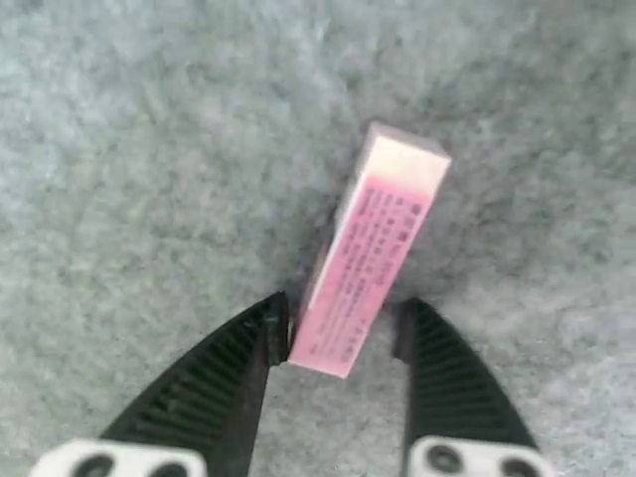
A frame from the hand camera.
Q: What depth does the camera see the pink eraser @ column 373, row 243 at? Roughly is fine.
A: 10 centimetres
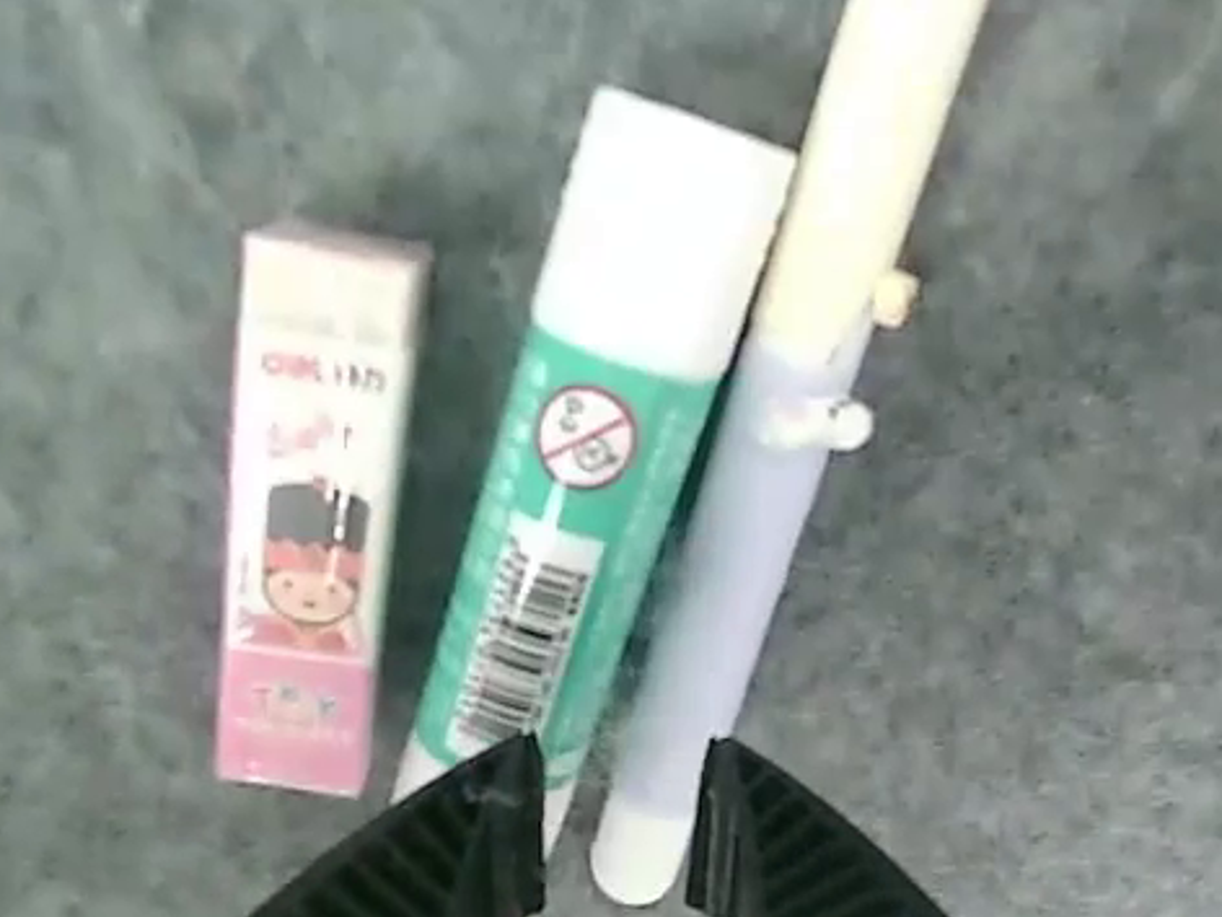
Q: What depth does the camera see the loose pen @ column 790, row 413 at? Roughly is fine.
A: 12 centimetres
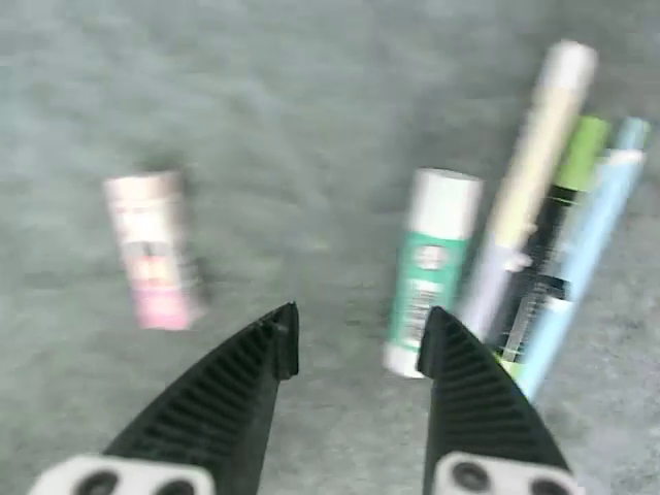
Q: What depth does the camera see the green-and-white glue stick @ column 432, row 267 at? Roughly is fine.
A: 18 centimetres
